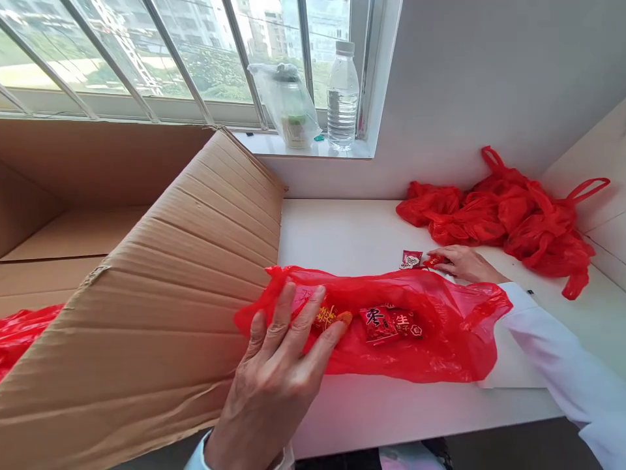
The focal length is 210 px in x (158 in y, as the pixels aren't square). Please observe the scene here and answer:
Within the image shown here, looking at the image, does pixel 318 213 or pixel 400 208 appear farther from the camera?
pixel 318 213

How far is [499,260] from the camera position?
395 millimetres

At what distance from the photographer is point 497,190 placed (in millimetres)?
469

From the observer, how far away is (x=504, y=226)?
410mm

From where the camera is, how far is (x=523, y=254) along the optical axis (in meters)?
0.385

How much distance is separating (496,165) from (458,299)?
1.593 ft

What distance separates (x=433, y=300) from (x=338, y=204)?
0.392 m

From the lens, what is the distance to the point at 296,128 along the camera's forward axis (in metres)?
0.475

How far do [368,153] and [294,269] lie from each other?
1.495 ft

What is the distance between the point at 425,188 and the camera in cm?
50.4

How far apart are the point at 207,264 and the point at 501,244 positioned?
585 millimetres

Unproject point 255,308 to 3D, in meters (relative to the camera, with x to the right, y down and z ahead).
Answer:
(-0.046, 0.082, 0.190)

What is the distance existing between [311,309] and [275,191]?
38.6cm

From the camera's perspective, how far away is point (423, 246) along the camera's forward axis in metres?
0.589

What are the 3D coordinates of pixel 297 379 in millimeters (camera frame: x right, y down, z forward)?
(-10, 137, 155)

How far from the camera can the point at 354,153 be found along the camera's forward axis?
51.1cm

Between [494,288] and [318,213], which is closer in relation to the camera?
[494,288]

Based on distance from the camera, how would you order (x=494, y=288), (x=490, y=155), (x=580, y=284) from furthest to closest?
(x=490, y=155) > (x=580, y=284) > (x=494, y=288)

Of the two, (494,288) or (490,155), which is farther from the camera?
(490,155)

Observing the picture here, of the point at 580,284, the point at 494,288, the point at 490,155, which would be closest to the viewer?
the point at 494,288

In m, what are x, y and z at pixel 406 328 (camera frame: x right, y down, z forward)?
(0.147, 0.198, 0.303)

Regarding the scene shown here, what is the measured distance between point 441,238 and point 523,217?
0.723 feet

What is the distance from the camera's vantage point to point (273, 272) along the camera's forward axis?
0.180 meters
